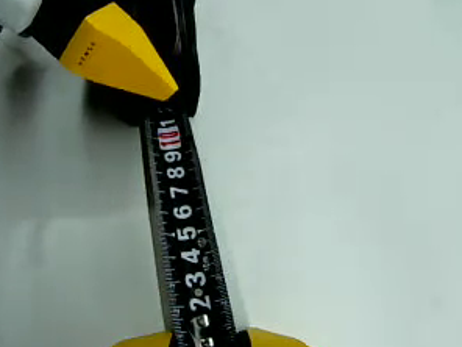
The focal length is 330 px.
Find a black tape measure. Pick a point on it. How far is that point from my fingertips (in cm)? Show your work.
Where the fingertips would meet: pixel (221, 318), depth ≈ 12.5 cm
Black tape measure: pixel (191, 269), depth ≈ 11.5 cm
Ahead = object depth - fingertip depth = 11.5 - 12.5 = -1.0 cm
Right of the fingertips ≈ -1.1 cm
Down from the fingertips ≈ -2.5 cm
Straight-line distance = √(ahead² + right² + down²) = √((-1.0)² + (-1.1)² + (-2.5)²) = 2.9 cm
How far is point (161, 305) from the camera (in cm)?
12.7
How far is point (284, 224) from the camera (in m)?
0.142
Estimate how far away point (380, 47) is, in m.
0.191
